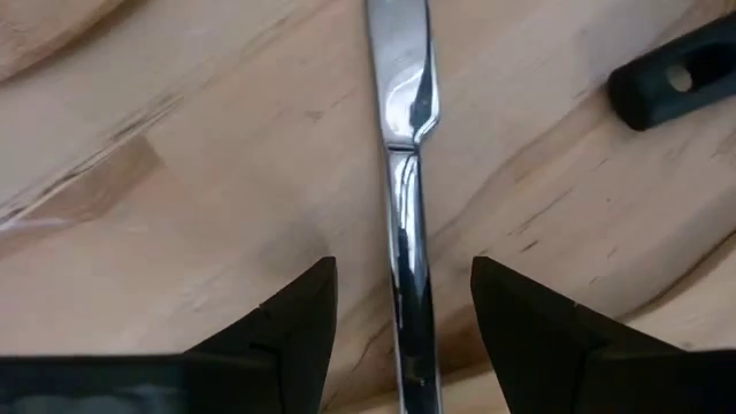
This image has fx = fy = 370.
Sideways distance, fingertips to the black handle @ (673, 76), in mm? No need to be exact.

right: 74

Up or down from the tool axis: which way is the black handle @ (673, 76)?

up

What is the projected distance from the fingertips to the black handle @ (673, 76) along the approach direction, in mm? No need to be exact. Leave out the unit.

16

